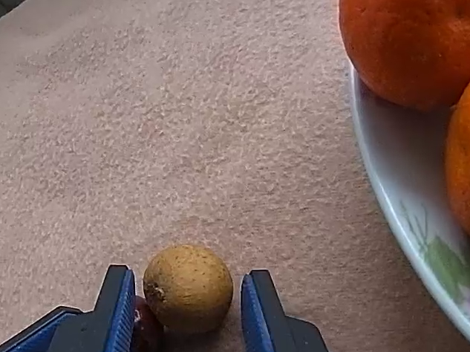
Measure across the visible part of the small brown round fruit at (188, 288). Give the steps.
True size ≈ 2.5 cm
Endpoints: (188, 244), (188, 333)
Size in pixels = 333 - 244 = 89 px
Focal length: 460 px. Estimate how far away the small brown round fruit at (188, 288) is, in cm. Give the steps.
Distance from the camera = focal length × true size / size in pixels = 460 × 2.5 / 89 = 12.9 cm
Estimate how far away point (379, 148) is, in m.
0.097
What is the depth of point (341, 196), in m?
0.129
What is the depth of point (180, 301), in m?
0.118
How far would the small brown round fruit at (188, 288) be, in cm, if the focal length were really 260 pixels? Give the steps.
Distance from the camera = focal length × true size / size in pixels = 260 × 2.5 / 89 = 7.3 cm
